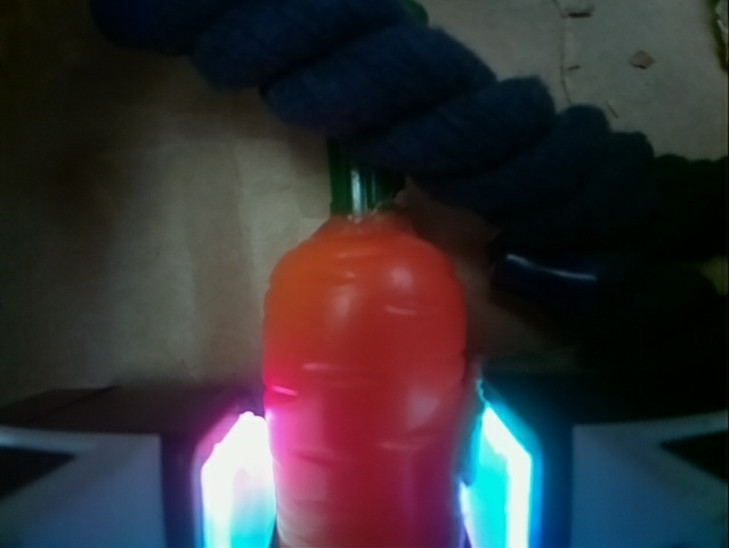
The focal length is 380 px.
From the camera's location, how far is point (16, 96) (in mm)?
90

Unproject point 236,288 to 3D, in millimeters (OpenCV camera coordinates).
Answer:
(-30, 3, 88)

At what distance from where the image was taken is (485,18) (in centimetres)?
8.7

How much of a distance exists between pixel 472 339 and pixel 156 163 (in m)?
0.087

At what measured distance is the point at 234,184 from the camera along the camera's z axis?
88 mm

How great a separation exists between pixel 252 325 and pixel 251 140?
0.044 m

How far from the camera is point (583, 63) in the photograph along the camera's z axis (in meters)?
0.084

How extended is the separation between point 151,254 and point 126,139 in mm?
30

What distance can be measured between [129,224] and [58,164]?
2.7 cm

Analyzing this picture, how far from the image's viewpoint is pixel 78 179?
0.296 feet

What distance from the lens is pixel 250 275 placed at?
0.088 meters

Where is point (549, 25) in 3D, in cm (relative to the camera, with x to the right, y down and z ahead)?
(4.3, -5.8, 8.5)

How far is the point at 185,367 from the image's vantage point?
8.9cm

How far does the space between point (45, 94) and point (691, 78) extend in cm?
16.4

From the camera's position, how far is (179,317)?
8.9 cm

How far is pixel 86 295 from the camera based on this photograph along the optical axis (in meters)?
0.090

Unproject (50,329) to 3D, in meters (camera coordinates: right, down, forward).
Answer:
(-0.083, 0.015, 0.091)
